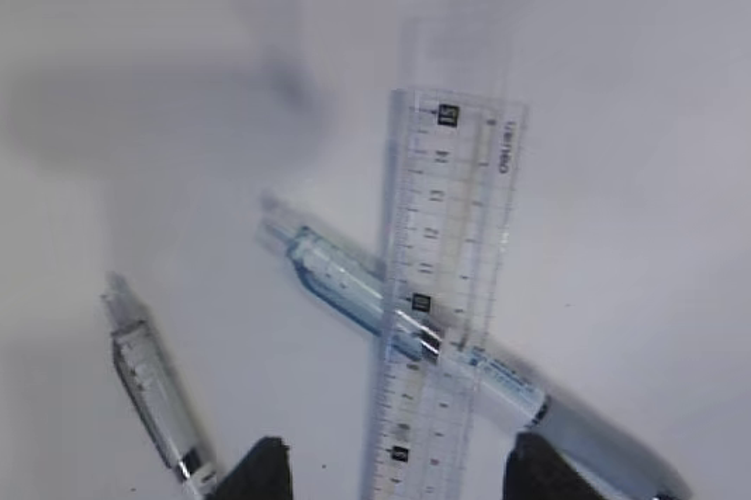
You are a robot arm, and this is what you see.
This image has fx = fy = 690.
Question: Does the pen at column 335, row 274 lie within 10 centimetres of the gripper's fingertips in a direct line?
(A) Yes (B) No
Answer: A

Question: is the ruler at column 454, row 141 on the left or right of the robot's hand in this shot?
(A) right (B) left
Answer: A

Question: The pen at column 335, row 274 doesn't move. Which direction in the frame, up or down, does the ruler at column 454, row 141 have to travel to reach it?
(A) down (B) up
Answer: A

